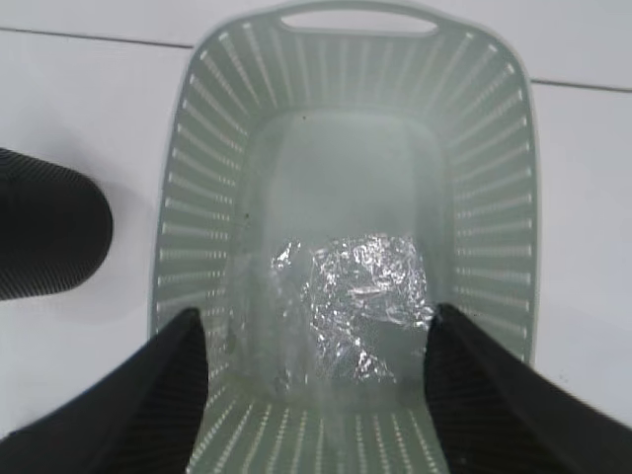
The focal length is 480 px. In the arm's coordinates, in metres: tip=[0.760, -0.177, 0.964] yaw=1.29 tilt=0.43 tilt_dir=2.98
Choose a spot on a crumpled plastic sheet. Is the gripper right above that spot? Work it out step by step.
Crumpled plastic sheet: at (351, 297)
Going straight down, the gripper lands at: (323, 261)
Offset right in the picture ≈ 0.015 m
Offset up in the picture ≈ -0.021 m
Picture right, in the arm's axes = (cos(yaw), sin(yaw)) = (cos(1.29), sin(1.29)) = (0.277, 0.961)
Picture up, in the arm's axes = (-sin(yaw), cos(yaw)) = (-0.961, 0.277)
Move = offset right * picture right + offset up * picture up = 0.015 * (0.277, 0.961) + (-0.021) * (-0.961, 0.277) = (0.024, 0.009) m
Target = tip + move = (0.760, -0.177) + (0.024, 0.009) = (0.784, -0.168) m
Length of the move = sqrt(0.024^2 + 0.009^2) = 0.026 m
Lined up (within 0.02 m)? 0.026 >= 0.02, so no
